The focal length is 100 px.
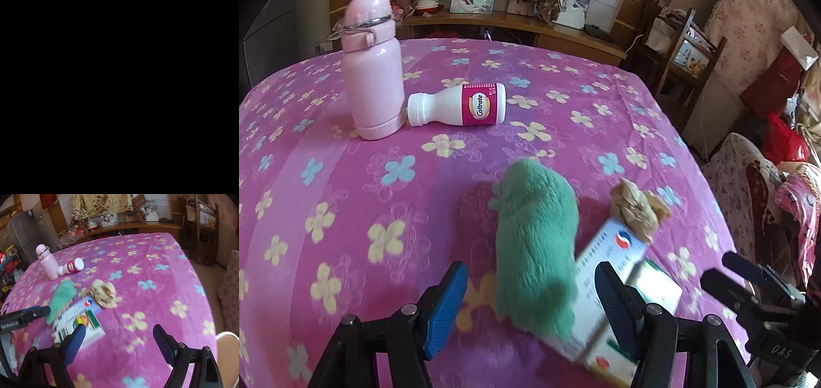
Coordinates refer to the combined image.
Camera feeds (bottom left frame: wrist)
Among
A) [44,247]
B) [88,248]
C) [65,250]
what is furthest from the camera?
[65,250]

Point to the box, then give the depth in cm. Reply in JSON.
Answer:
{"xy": [78, 320], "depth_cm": 16.8}

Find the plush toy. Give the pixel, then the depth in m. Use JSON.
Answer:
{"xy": [62, 299], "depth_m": 0.201}

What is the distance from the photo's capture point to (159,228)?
39.25 inches

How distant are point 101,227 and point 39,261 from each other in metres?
1.294

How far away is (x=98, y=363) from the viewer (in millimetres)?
132

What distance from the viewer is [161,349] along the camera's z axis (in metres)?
0.080

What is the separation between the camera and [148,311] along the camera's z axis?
7.29 inches

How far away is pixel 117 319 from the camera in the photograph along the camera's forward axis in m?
0.186

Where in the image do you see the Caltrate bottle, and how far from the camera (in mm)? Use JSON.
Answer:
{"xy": [71, 267], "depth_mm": 320}

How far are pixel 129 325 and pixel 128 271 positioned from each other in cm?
16.2

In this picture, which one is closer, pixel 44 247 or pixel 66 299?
pixel 66 299

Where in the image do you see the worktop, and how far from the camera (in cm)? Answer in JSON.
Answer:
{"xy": [149, 280], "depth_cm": 24.4}

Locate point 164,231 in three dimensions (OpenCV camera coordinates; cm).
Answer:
(58.0, -77.4, 100.4)

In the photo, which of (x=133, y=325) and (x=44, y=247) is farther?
(x=44, y=247)

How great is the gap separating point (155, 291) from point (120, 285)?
0.294ft

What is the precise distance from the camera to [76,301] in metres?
0.244

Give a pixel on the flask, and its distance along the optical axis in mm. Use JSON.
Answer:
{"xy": [47, 264], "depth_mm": 309}

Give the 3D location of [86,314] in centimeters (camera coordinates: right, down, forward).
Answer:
(-6.2, 4.4, 17.4)

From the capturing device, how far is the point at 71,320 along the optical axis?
17.2cm

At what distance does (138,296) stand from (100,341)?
4.85 inches

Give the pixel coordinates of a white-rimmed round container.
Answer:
(234, 352)

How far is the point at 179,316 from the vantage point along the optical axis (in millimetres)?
162
